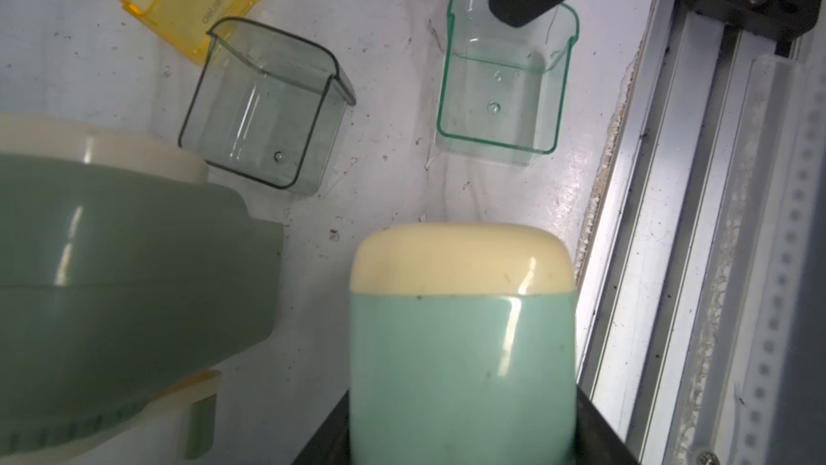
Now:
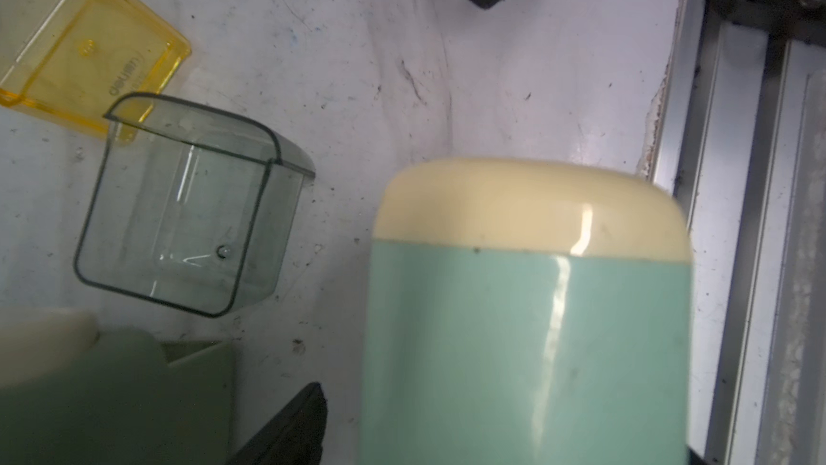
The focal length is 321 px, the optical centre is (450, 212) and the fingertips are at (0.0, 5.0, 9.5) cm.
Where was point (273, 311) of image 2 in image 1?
[315, 206]
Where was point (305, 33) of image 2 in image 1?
out of view
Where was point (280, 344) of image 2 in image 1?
[319, 233]
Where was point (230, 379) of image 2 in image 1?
[281, 251]
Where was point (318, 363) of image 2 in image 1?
[348, 250]
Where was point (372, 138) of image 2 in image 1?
[402, 79]
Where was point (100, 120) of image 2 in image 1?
[191, 42]
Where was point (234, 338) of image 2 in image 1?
[284, 224]
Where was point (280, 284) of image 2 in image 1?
[322, 186]
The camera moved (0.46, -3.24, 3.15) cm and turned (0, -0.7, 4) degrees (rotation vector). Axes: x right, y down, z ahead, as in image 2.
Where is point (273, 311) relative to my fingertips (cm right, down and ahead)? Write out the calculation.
Match in image 1: (315, 206)
Lens distortion: small
With the camera's turn undone = (315, 206) rotated by (0, 0.7, -4) degrees = (320, 215)
Parallax in y = 215 - 311 = -96 px
Pixels from centre = 215 - 212 = 3 px
Depth = (focal length * move down - pixels from centre * move ahead) / parallax = (321 * (-3.24) - 3 * 3.15) / (-96) = (-1040.04 - 9.45) / (-96) = -1049.49 / (-96) = 10.9 cm
Right of the camera ~ -6.1 cm
Down from the camera ~ 3.1 cm
Offset = (right, down, depth) - fingertips = (-6.1, 3.1, 10.9) - (0.0, 5.0, 9.5) = (-6.1, -1.9, 1.4) cm
If I closed now, would that point be between the fingertips? no
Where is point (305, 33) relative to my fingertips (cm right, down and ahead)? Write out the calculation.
Match in image 1: out of view, so can't triangulate
Depth ~ 12.8 cm
Right of the camera ~ -5.8 cm
Down from the camera ~ -6.7 cm
Offset = (right, down, depth) - fingertips = (-5.8, -6.7, 12.8) - (0.0, 5.0, 9.5) = (-5.8, -11.7, 3.3) cm
If I closed now, would that point be between the fingertips? no
